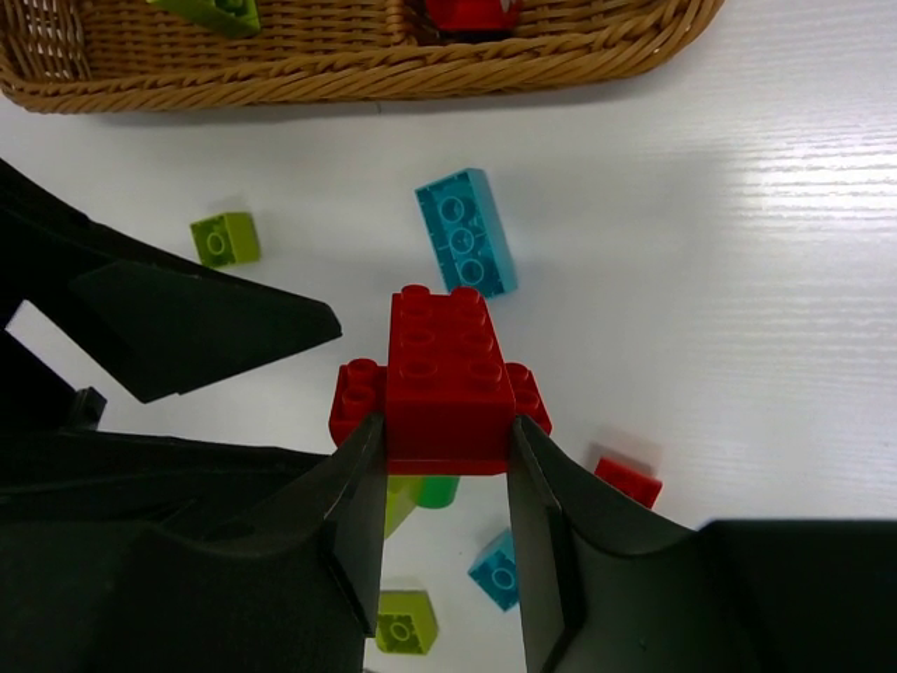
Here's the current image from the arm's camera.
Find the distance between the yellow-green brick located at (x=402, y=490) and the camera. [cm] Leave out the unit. 29.2
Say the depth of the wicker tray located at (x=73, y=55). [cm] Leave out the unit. 34.5
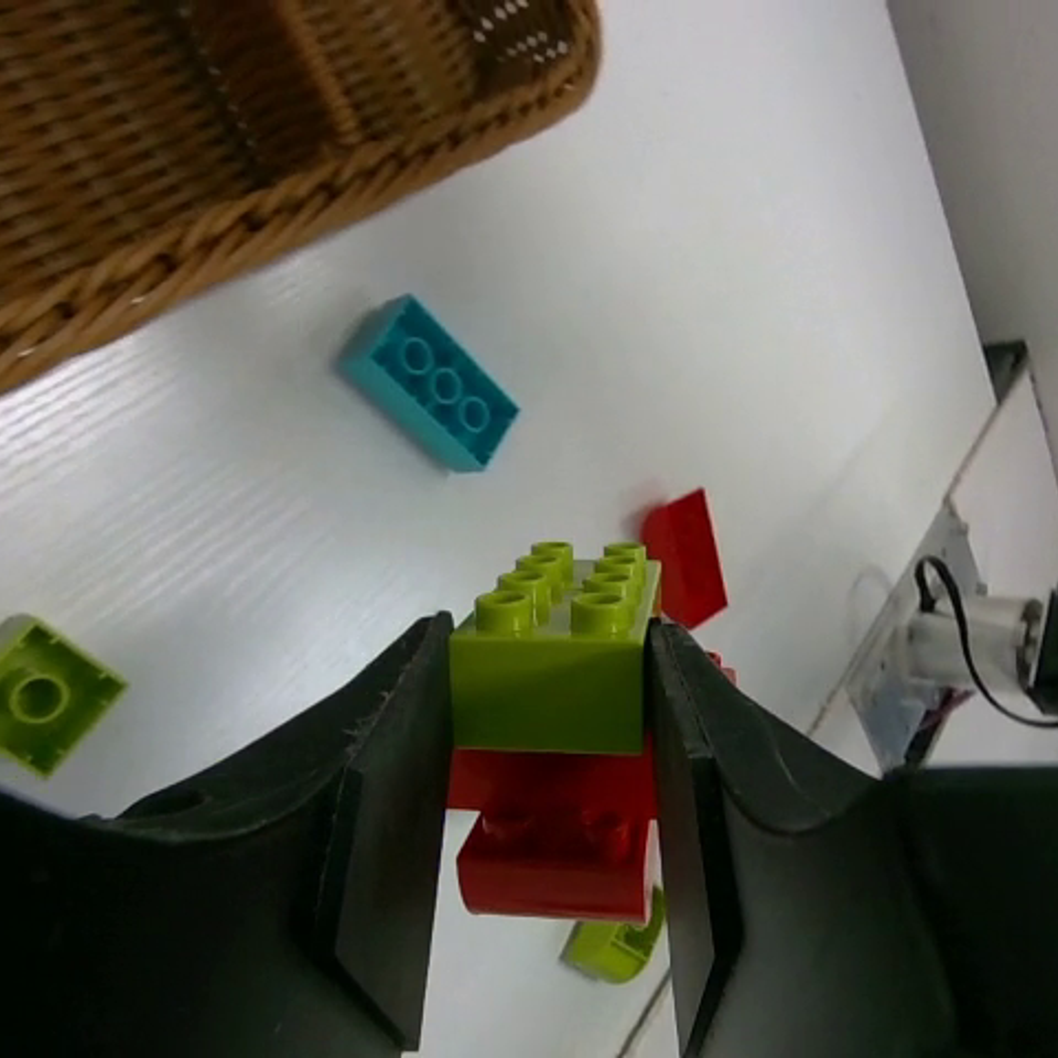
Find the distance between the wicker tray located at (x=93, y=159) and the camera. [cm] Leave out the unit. 25.0
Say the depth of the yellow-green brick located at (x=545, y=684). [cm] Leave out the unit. 13.5
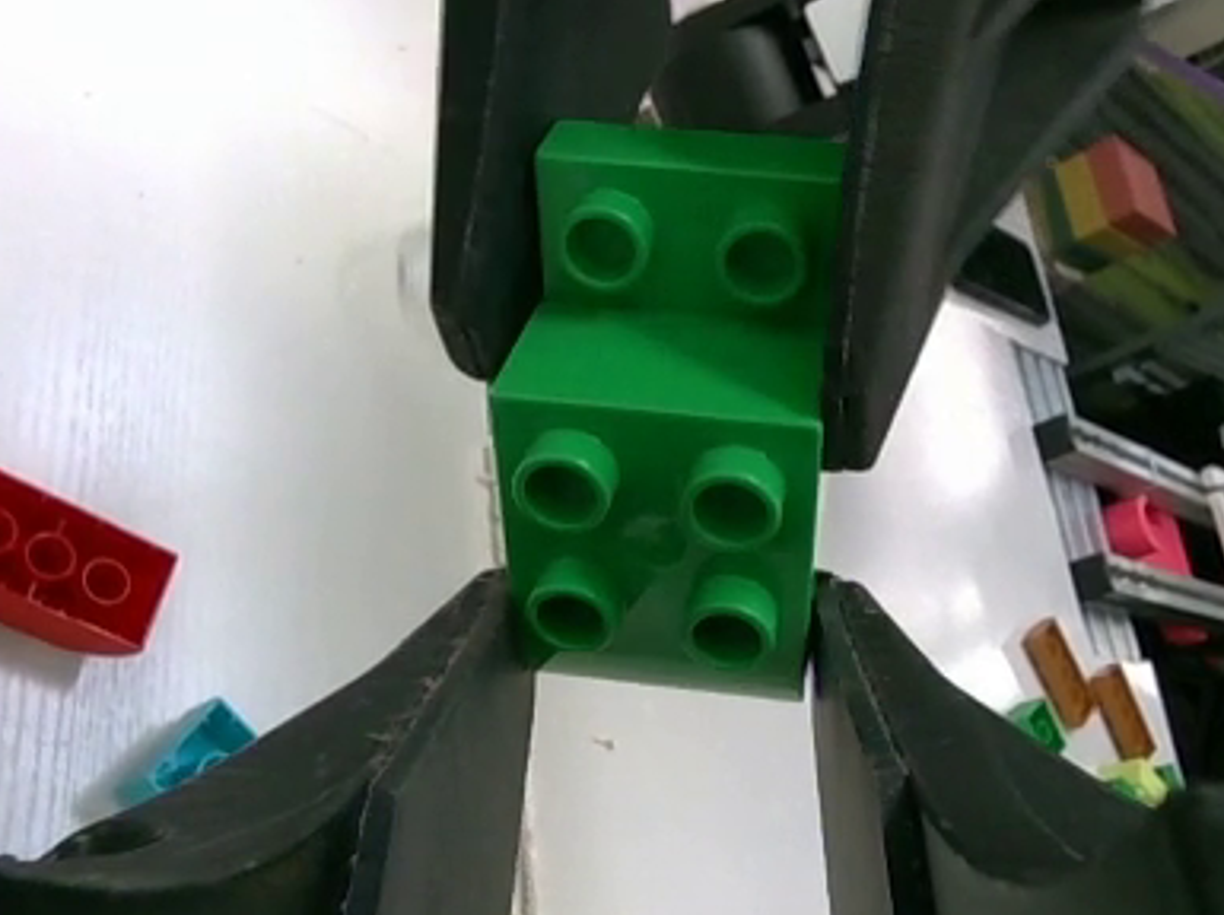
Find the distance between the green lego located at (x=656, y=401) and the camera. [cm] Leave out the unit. 11.7
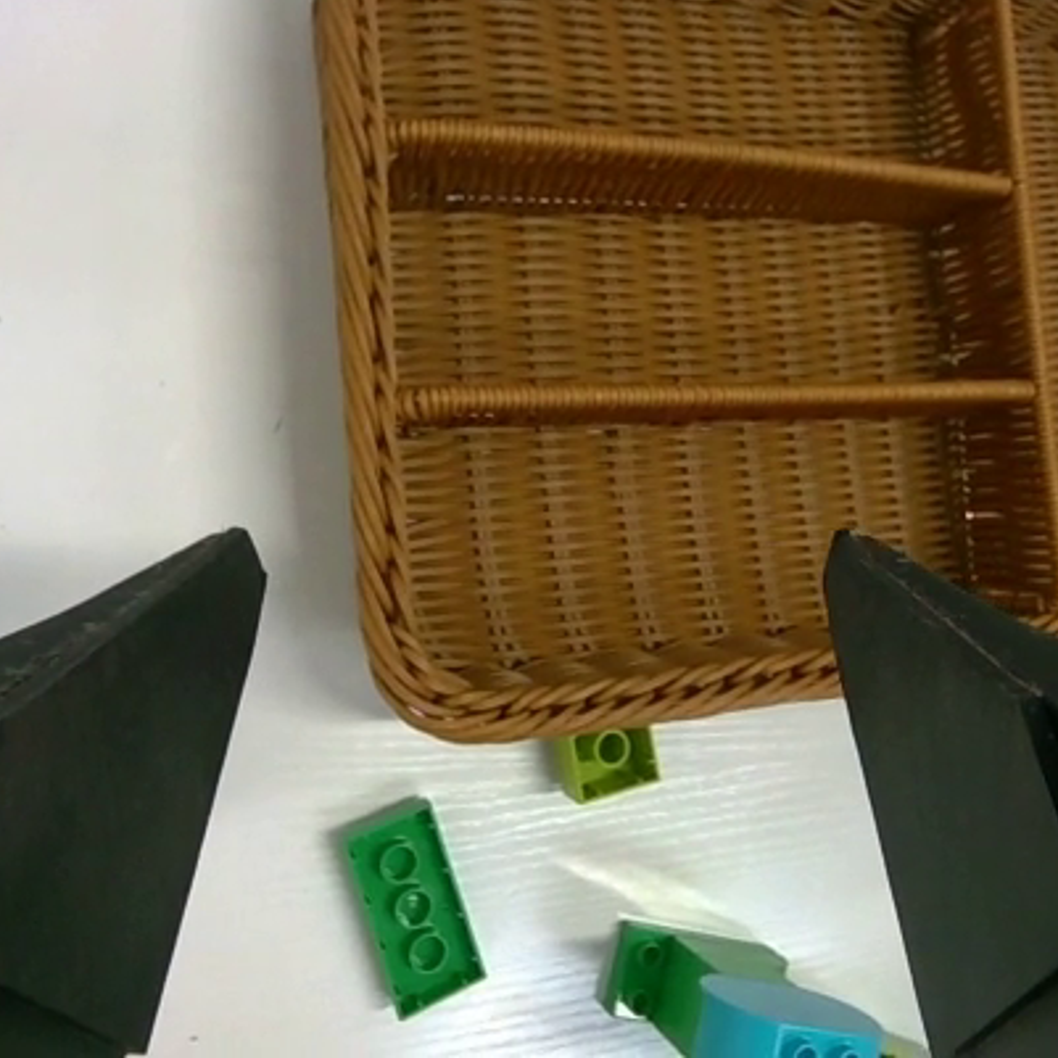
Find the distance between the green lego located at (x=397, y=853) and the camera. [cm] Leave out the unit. 34.8
